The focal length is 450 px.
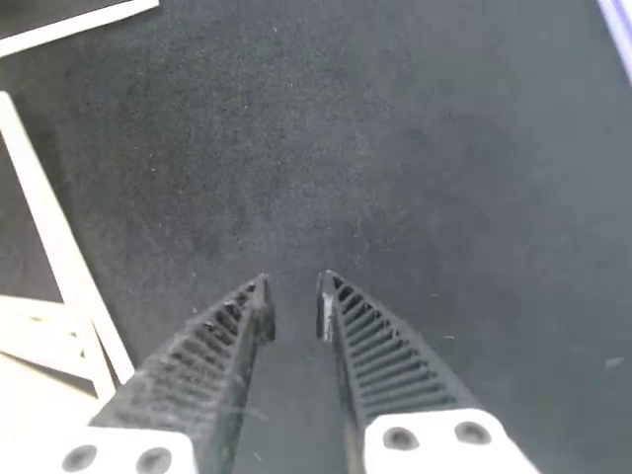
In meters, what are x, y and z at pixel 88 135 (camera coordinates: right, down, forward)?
(-0.094, -0.040, 0.190)

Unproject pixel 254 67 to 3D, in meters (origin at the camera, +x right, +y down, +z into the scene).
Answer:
(-0.026, -0.077, 0.212)

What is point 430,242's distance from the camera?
0.711ft

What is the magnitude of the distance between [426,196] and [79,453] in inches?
7.20

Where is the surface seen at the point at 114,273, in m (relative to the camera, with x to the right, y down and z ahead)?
(-0.080, 0.017, 0.183)

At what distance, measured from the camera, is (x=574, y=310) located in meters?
0.226

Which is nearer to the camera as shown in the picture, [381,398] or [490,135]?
[381,398]

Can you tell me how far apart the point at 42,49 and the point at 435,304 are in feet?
0.681

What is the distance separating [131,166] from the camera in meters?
0.192

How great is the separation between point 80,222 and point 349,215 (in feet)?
0.377

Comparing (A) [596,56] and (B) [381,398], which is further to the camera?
(A) [596,56]

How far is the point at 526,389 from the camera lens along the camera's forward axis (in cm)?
21.4

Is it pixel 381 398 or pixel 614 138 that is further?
pixel 614 138

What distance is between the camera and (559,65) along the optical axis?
9.89 inches

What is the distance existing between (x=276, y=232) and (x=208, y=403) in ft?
0.390

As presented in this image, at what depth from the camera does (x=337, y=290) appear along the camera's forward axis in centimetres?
12.6

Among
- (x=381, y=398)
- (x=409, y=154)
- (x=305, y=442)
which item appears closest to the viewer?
(x=381, y=398)

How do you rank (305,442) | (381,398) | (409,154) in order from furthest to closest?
(409,154) > (305,442) > (381,398)

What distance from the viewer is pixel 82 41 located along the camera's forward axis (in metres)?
0.196

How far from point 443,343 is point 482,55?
152 mm

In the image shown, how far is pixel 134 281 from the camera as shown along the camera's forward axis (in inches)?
7.25

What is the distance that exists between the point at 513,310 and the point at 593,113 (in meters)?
0.124

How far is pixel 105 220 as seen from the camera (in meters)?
0.186
